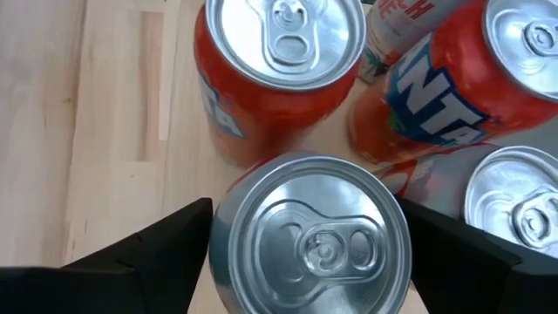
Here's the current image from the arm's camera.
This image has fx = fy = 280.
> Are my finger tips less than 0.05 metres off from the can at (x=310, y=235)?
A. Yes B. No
A. Yes
